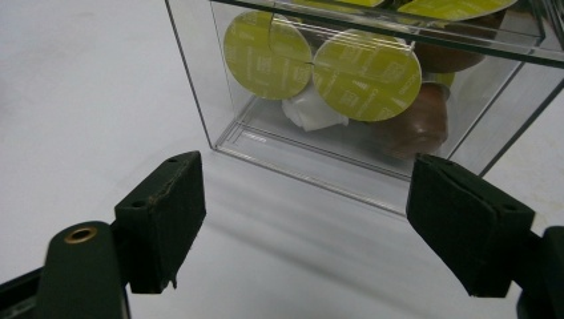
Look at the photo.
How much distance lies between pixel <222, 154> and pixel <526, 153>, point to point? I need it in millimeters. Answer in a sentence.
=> The 3D distance between pixel <222, 154> and pixel <526, 153> comes to 217 mm.
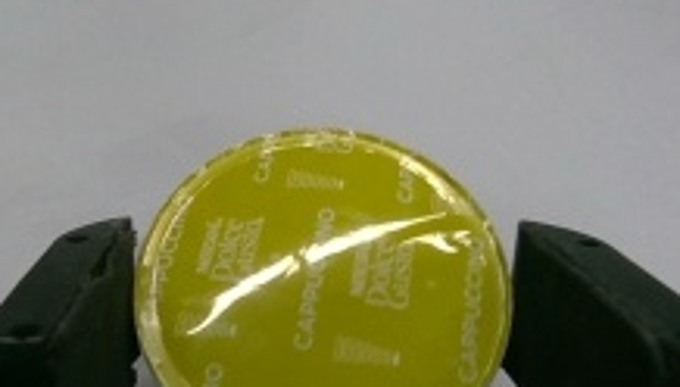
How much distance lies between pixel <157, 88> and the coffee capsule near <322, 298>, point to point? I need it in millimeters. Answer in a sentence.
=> The 3D distance between pixel <157, 88> and the coffee capsule near <322, 298> comes to 157 mm.
